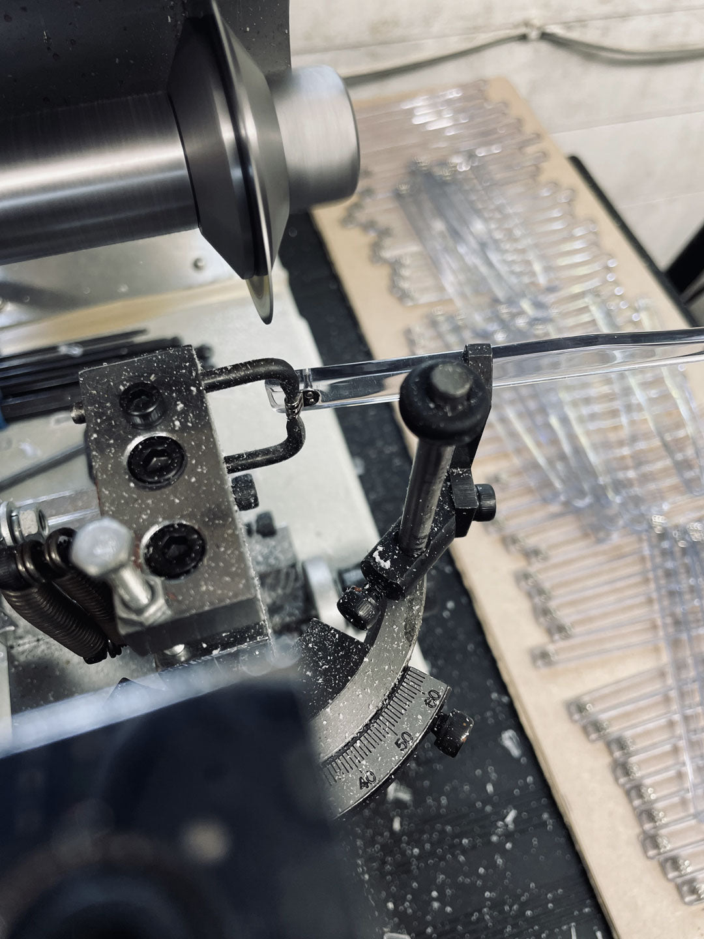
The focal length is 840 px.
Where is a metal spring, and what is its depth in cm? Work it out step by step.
Location: (81, 585)
Opposite edges: (48, 536), (122, 644)
Size in pixels = sqrt((122 - 48)^2 + (644 - 536)^2) = 131 px
Real size ≈ 2.2 cm
Depth = focal length * real size / size in pixels = 840 * 2.2 / 131 = 14.1 cm
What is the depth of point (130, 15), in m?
0.158
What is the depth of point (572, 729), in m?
0.233
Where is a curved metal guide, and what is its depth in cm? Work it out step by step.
Location: (368, 700)
Opposite edges: (341, 812), (420, 581)
Size in pixels = sqrt((420 - 341)^2 + (812 - 581)^2) = 244 px
Real size ≈ 4.9 cm
Depth = focal length * real size / size in pixels = 840 * 4.9 / 244 = 16.9 cm
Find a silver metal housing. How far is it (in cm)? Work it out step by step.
Location: (174, 501)
Opposite edges: (132, 360), (216, 634)
Size in pixels = sqrt((216 - 132)^2 + (634 - 360)^2) = 287 px
Real size ≈ 4.8 cm
Depth = focal length * real size / size in pixels = 840 * 4.8 / 287 = 14.0 cm
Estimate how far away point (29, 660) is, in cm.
17.0
